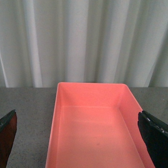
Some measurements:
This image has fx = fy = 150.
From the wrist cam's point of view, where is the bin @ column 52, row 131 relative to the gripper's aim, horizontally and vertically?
0.032 meters to the left; 0.196 meters down
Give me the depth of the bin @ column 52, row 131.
0.334 meters
